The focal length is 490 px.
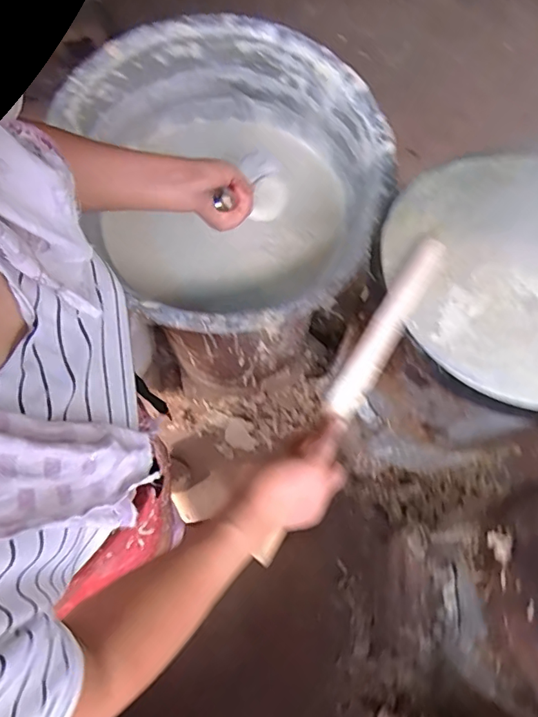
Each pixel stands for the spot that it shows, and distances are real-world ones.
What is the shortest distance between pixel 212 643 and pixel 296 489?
3.442 ft

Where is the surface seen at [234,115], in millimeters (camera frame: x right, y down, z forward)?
(-69, -488, 979)

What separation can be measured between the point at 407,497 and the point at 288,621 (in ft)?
1.486

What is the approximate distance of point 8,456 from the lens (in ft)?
0.720

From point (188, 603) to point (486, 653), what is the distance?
52.9 centimetres

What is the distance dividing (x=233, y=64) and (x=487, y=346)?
693mm

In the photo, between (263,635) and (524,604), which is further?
(263,635)

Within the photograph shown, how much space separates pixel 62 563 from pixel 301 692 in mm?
1125

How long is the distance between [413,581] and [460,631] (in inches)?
7.82

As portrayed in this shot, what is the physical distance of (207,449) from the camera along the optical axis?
1346 millimetres

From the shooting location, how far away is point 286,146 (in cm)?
95.1

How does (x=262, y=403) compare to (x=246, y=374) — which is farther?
(x=262, y=403)

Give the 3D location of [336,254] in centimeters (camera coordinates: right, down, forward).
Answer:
(12.1, -18.6, 87.4)

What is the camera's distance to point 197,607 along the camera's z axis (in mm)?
383

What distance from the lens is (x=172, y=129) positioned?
3.085ft

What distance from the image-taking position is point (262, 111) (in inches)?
38.12

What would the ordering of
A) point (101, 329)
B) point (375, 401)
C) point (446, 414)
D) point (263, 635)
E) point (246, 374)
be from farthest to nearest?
point (263, 635)
point (246, 374)
point (375, 401)
point (446, 414)
point (101, 329)

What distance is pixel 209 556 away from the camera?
411mm

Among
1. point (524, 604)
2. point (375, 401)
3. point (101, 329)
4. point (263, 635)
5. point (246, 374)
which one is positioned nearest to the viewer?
point (101, 329)

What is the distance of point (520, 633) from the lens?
0.585 metres

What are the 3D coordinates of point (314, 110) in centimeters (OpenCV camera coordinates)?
(8.5, -46.2, 91.1)

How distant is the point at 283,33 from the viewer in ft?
2.724

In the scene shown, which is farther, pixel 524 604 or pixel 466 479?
pixel 466 479
